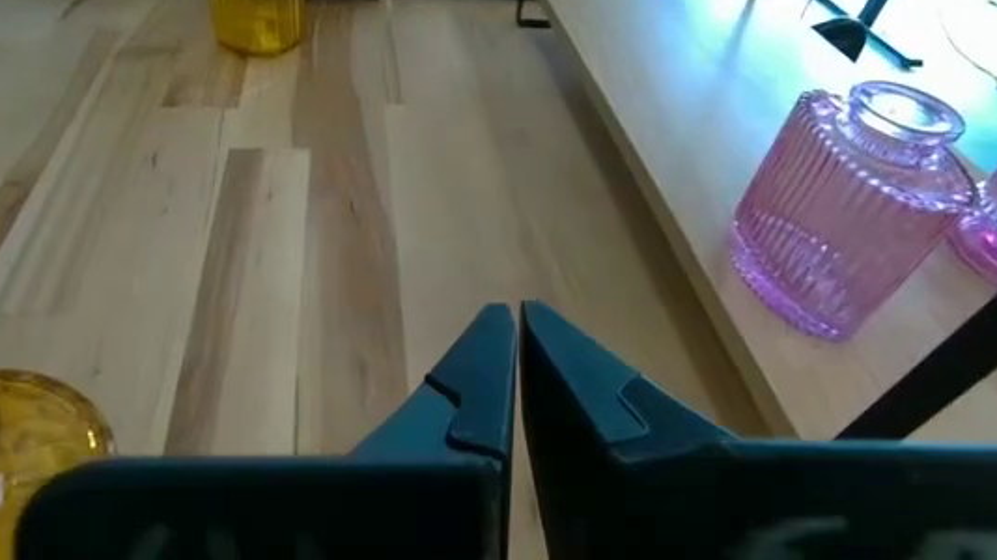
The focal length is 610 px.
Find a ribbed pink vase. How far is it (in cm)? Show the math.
Position in the image: (859, 195)
Endpoints: (779, 134), (919, 260)
Size in pixels = √((919 − 779)² + (260 − 134)²) = 188 px
Actual size ≈ 6.3 cm
Depth = focal length × actual size / size in pixels = 610 × 6.3 / 188 = 20.4 cm
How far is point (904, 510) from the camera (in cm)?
3.5
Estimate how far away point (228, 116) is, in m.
0.356
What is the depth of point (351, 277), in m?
0.278
